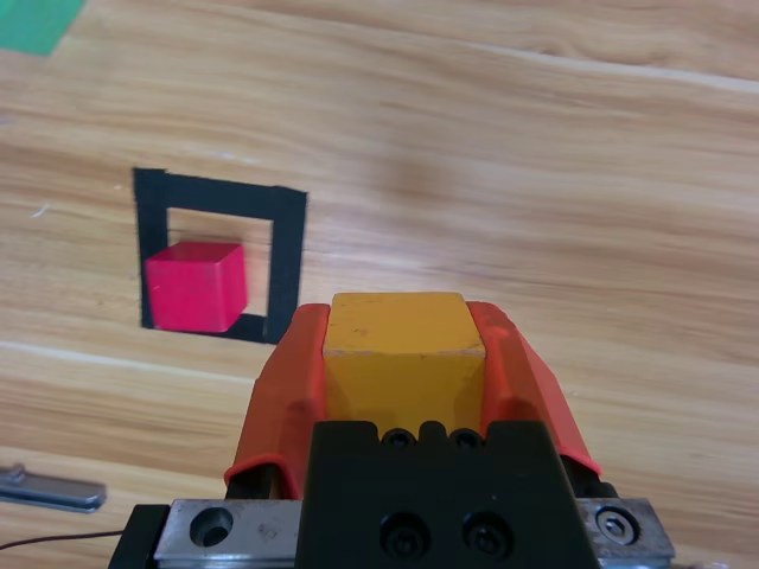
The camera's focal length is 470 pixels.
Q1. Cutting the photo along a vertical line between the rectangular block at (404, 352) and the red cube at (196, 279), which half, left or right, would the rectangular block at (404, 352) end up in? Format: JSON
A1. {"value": "right"}

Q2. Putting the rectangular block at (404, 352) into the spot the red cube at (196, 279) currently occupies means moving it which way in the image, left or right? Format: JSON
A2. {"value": "left"}

